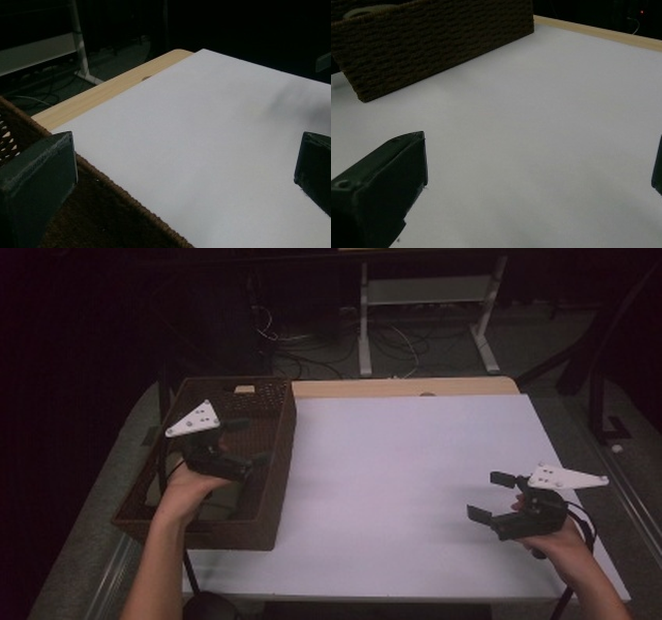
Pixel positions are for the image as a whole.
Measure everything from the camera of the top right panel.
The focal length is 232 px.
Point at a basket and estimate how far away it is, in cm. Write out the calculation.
Position in the image: (424, 36)
Edge pixels: (331, 55), (533, 10)
Size in the image = sqrt((533 - 331)**2 + (55 - 10)**2) = 207 px
Physical size ~ 37.0 cm
Depth = focal length * physical size / size in the image = 232 * 37.0 / 207 = 41.5 cm
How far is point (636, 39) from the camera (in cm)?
47.6
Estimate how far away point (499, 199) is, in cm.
21.3
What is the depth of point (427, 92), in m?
0.39
